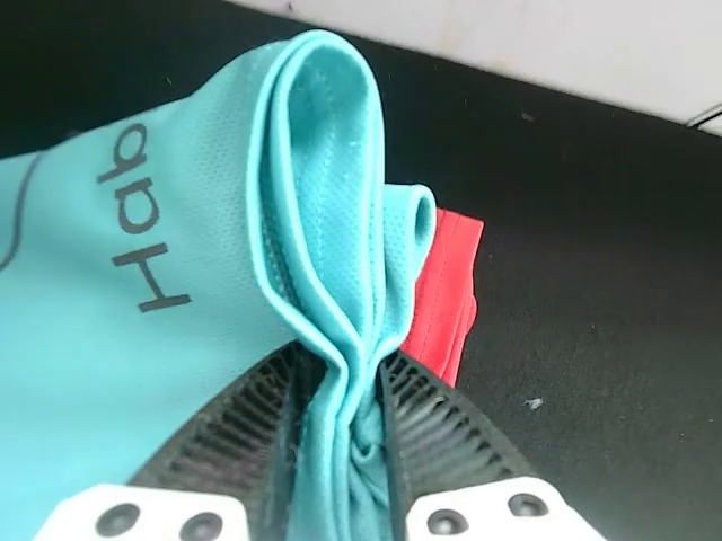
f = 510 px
### What's the z-distance of the spot at x=512, y=85 from the camera?
1) 32 centimeters
2) 20 centimeters
1) 32 centimeters

### From this vantage point, how far off is the spot at x=571, y=424?
1) 27 centimeters
2) 58 centimeters
3) 12 centimeters
1) 27 centimeters

### Camera distance of the spot at x=425, y=478?
1) 4 centimeters
2) 8 centimeters
3) 2 centimeters
2) 8 centimeters

### does the spot at x=584, y=118 sit closer to the lens than the spot at x=318, y=450 does
1) Yes
2) No
2) No

### Straight-line distance, the spot at x=584, y=118 to the spot at x=318, y=450?
1) 14 centimeters
2) 7 centimeters
3) 30 centimeters
3) 30 centimeters

### Find the depth of the spot at x=530, y=36.
1) 28 centimeters
2) 16 centimeters
1) 28 centimeters

